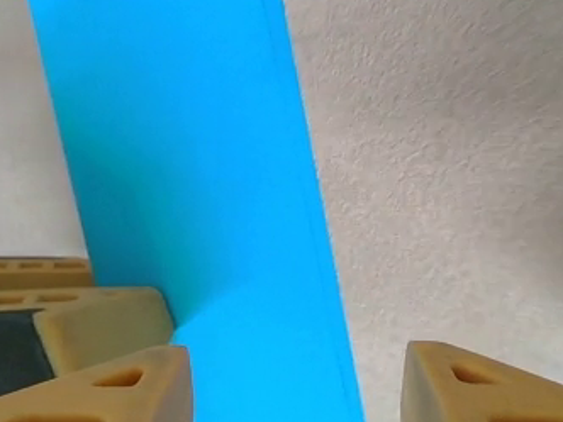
### left shift needed to align gripper with the teal paper sheet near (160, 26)? (Y/N)
Y.

### How much farther forward along the tool axis is the teal paper sheet than the fingertips? Reply in plain English.
Approx. 9.3cm.

